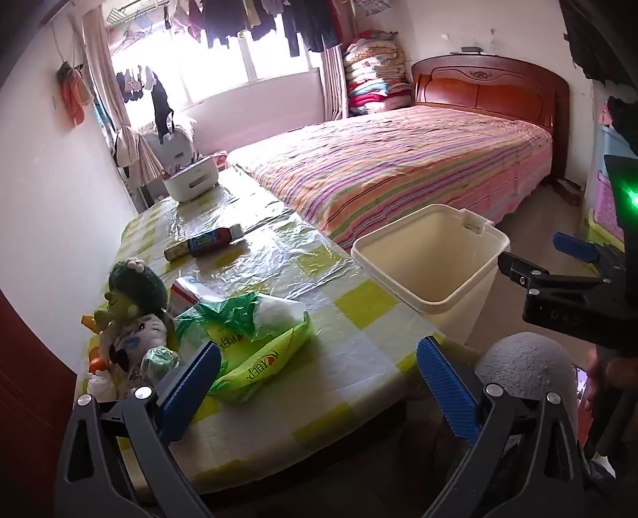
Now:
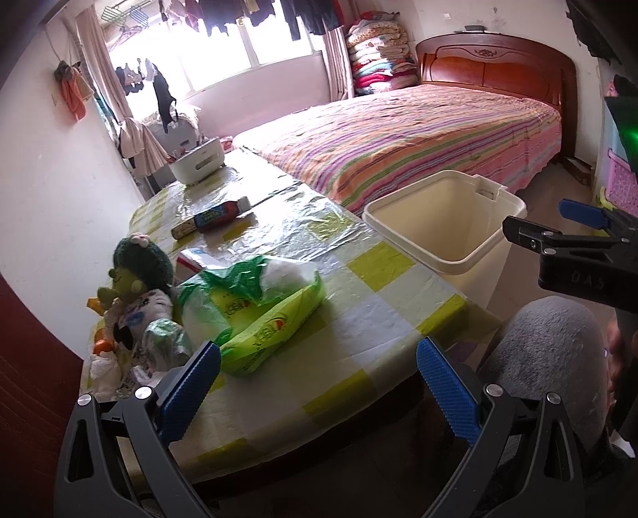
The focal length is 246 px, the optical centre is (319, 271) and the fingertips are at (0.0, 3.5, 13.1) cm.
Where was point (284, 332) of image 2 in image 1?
[275, 366]
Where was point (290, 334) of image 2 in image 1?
[280, 367]
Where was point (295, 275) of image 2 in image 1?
[286, 314]
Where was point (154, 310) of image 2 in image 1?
[150, 336]
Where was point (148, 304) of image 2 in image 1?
[144, 329]
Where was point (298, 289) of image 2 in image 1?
[288, 329]
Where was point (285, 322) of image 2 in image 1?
[276, 358]
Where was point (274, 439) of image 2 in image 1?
[266, 461]
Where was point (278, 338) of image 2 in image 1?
[270, 372]
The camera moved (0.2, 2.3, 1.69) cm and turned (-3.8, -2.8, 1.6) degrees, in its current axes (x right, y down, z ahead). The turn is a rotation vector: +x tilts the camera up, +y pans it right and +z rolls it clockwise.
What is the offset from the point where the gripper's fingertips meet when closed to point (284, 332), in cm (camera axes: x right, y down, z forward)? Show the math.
Same point in image 1: (275, 366)
Lens distortion: too large to triangulate
Depth by eye ≈ 20.0 cm
Right of the camera ≈ -2.9 cm
Down from the camera ≈ 5.1 cm
Offset = (right, down, depth) - fingertips = (-2.9, 5.1, 20.0) - (0.0, 3.5, 13.1) = (-2.9, 1.6, 6.9) cm
Would closing now pinch that exact spot? no
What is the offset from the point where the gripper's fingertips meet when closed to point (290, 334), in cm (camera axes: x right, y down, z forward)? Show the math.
Same point in image 1: (280, 367)
Lens distortion: too large to triangulate
Depth by eye ≈ 21.1 cm
Right of the camera ≈ -2.5 cm
Down from the camera ≈ 5.6 cm
Offset = (right, down, depth) - fingertips = (-2.5, 5.6, 21.1) - (0.0, 3.5, 13.1) = (-2.5, 2.1, 8.0) cm
Would closing now pinch that exact spot? no
